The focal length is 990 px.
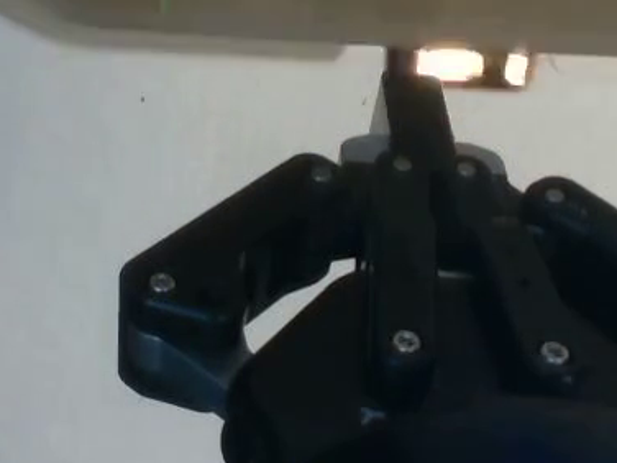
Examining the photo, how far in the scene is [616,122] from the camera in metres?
0.552

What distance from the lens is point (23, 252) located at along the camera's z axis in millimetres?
576

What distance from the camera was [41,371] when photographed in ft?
2.117

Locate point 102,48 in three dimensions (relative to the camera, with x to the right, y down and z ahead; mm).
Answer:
(-102, -91, 495)

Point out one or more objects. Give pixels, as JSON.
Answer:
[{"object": "small copper-coloured handle", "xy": [470, 64]}]

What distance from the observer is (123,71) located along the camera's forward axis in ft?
1.655

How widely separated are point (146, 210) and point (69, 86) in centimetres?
8.9

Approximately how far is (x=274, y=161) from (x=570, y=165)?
0.542 ft

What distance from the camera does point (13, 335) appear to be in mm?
621

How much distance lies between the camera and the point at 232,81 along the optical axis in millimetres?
514

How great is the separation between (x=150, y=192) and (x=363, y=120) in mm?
125

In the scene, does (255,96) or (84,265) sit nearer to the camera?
(255,96)

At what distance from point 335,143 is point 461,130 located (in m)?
0.068

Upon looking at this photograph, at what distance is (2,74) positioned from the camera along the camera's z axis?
1.642ft

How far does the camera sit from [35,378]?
2.127 ft

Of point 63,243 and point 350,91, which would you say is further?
point 63,243

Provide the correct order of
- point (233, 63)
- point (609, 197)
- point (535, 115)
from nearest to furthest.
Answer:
point (233, 63)
point (535, 115)
point (609, 197)

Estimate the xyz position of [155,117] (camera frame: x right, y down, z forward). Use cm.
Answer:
(-8.1, -6.0, 52.4)
